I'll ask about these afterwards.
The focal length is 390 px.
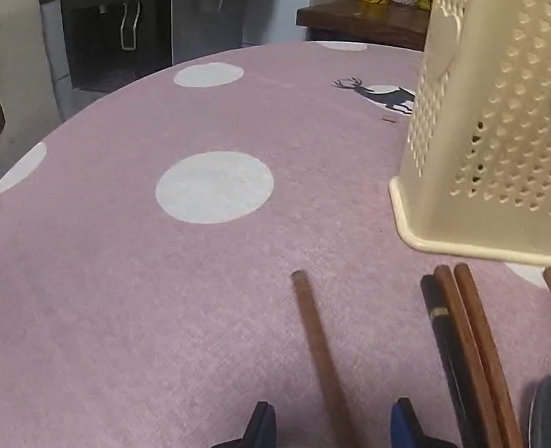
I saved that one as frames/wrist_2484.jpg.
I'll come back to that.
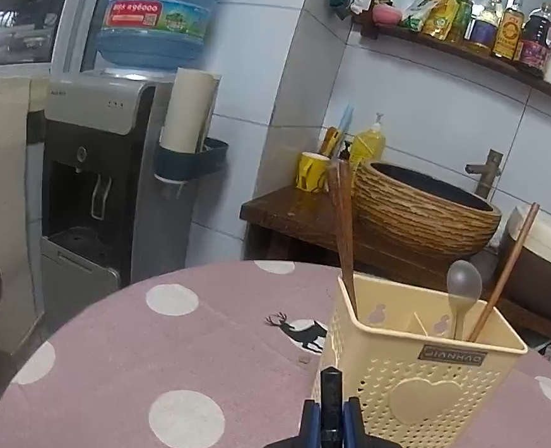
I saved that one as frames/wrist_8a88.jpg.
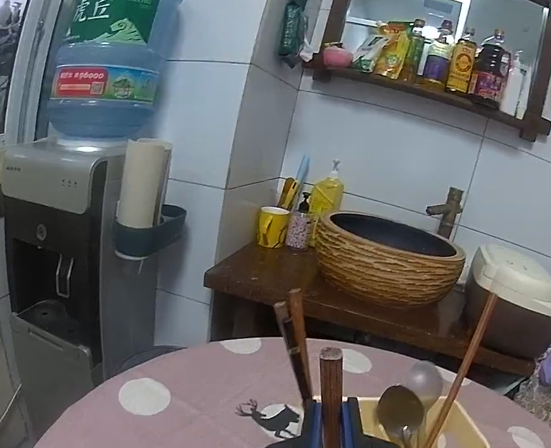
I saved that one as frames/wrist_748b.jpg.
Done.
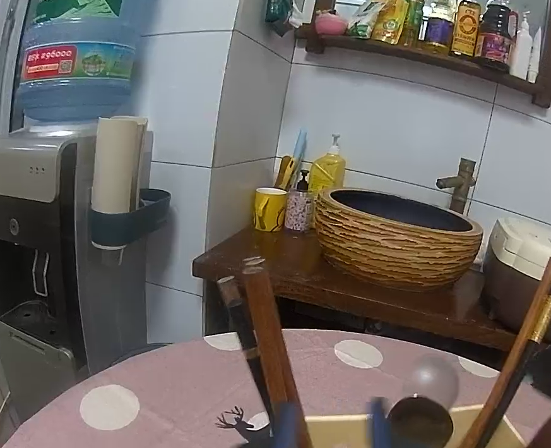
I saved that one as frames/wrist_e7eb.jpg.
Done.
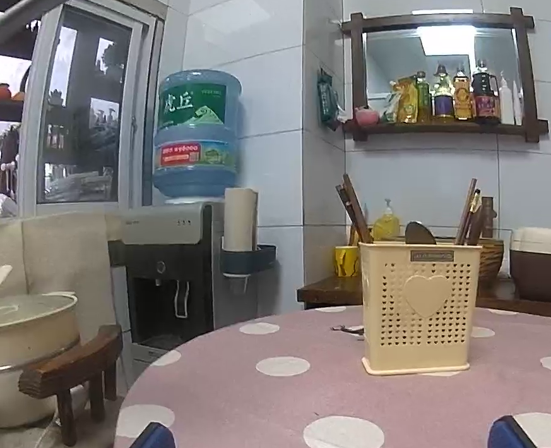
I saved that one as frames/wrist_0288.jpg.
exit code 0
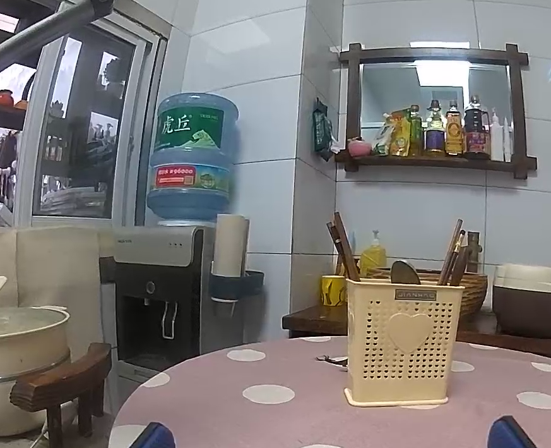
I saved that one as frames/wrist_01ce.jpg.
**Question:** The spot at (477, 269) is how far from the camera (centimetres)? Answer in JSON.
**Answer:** {"value_cm": 122.9}

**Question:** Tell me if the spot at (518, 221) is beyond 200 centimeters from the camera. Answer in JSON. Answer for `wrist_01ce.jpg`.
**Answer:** {"value": false}

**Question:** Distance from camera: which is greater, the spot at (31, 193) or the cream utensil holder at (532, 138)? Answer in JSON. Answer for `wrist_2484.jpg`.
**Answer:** {"value": "spot at (31, 193)"}

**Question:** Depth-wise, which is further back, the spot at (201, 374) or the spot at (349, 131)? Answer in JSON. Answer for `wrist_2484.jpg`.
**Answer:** {"value": "spot at (349, 131)"}

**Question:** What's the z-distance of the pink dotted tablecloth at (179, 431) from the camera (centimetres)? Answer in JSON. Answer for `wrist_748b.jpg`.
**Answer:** {"value_cm": 39.8}

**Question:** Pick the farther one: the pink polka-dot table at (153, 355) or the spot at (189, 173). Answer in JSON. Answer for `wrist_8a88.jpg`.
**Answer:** {"value": "spot at (189, 173)"}

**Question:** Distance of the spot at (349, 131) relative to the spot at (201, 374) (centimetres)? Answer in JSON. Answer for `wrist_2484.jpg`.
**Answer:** {"value_cm": 20.8}

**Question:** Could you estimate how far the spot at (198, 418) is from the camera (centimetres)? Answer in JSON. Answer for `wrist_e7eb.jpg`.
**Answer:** {"value_cm": 36.3}

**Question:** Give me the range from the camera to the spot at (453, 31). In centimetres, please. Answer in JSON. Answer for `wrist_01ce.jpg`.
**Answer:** {"value_cm": 141.4}

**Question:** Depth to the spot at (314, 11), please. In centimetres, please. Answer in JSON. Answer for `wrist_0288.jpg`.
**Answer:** {"value_cm": 128.0}

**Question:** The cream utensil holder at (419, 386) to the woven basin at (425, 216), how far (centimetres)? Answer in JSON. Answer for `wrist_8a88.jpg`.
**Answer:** {"value_cm": 60.5}

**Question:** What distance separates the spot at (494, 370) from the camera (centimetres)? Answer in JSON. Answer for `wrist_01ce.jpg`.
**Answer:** {"value_cm": 55.6}

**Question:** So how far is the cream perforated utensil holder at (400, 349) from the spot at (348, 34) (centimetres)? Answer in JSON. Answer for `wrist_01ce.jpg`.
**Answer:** {"value_cm": 158.6}

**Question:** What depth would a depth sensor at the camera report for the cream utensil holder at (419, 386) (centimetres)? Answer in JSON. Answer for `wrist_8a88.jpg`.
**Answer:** {"value_cm": 23.6}

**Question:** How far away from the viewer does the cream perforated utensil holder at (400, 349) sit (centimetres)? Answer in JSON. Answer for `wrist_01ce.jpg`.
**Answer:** {"value_cm": 43.2}

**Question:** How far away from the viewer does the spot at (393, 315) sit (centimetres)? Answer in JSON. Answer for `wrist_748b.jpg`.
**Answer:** {"value_cm": 80.5}

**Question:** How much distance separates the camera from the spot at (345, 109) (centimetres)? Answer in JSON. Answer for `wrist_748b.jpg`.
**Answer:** {"value_cm": 118.7}

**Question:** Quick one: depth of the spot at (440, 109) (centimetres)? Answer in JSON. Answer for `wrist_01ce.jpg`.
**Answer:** {"value_cm": 136.2}

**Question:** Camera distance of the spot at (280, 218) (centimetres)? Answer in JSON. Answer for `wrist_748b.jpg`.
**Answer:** {"value_cm": 113.0}

